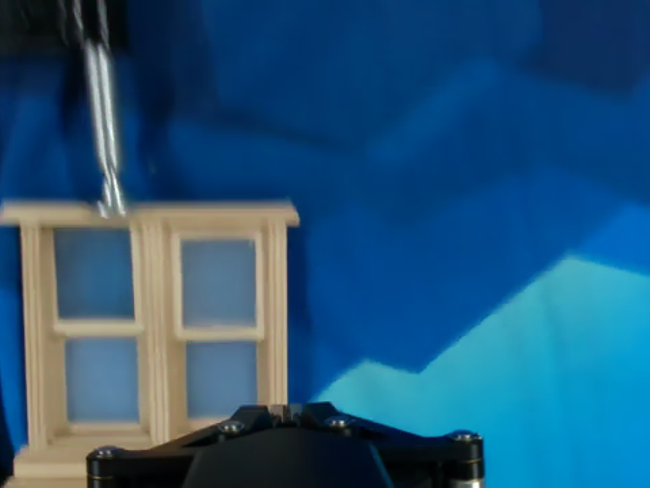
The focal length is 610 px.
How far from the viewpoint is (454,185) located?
0.332m

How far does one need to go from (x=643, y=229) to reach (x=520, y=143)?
85 mm

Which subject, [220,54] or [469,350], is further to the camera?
[469,350]

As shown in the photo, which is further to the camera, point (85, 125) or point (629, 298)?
point (629, 298)

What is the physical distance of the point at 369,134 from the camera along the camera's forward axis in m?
0.324

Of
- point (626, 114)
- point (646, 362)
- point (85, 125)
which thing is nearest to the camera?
point (85, 125)

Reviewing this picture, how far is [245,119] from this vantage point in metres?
0.317

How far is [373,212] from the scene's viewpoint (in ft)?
1.084

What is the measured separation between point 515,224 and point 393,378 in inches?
4.25

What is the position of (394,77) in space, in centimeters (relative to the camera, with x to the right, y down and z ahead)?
(3.6, -8.6, 32.1)

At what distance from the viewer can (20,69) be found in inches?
11.90

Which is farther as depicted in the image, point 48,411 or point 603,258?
point 603,258

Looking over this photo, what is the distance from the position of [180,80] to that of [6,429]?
21.1 cm

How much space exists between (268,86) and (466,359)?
185mm

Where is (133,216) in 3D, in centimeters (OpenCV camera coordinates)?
(-9.6, -1.4, 30.2)

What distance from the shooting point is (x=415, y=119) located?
0.325 meters

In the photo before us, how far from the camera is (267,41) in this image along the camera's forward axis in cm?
31.3

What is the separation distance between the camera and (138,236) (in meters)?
0.312

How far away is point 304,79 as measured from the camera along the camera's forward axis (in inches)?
12.48

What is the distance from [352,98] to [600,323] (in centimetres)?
18.6

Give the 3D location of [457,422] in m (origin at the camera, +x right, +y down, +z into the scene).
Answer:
(0.075, 0.101, 0.352)

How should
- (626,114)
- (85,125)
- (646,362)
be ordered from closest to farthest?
1. (85,125)
2. (626,114)
3. (646,362)

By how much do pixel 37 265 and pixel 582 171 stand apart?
0.291 metres
